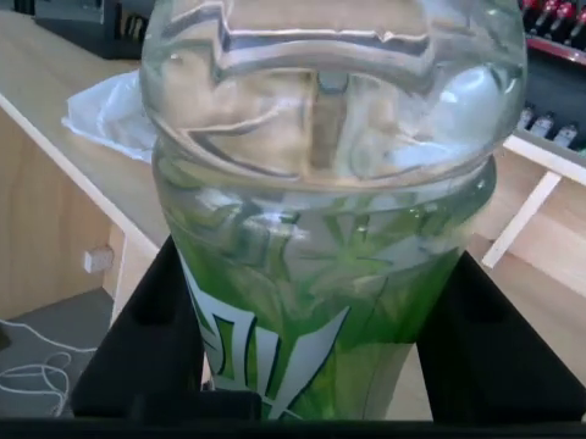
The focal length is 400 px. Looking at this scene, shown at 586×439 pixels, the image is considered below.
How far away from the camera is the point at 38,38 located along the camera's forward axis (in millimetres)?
790

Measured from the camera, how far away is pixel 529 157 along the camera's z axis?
0.57 meters

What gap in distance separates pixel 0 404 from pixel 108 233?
57.8 cm

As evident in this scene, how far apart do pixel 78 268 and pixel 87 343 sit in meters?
0.26

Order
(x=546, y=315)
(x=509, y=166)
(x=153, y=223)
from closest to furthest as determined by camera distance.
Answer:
(x=153, y=223) < (x=546, y=315) < (x=509, y=166)

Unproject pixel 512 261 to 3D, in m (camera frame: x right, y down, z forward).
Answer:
(0.314, 0.061, 0.585)

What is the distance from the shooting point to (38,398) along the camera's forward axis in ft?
3.73

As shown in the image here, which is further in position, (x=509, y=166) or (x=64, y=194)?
(x=64, y=194)

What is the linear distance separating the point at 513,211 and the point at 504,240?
10.6 centimetres

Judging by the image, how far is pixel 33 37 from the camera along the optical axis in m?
0.79

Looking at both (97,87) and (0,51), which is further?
(0,51)

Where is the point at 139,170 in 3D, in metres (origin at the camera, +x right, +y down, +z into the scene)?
(-0.182, -0.058, 0.466)

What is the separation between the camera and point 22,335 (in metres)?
1.28

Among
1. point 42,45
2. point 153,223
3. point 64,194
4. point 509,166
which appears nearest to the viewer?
point 153,223

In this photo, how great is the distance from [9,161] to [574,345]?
123.3cm

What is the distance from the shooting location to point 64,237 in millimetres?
1254

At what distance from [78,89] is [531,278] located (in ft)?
2.39

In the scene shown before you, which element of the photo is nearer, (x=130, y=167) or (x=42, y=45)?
(x=130, y=167)

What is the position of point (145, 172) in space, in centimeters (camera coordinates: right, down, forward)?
(-17.4, -5.5, 46.3)

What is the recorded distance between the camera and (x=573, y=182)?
56.1 centimetres

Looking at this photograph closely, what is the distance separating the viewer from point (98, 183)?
42.0 centimetres

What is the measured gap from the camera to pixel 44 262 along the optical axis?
4.103ft

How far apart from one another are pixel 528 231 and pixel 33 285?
4.546 ft
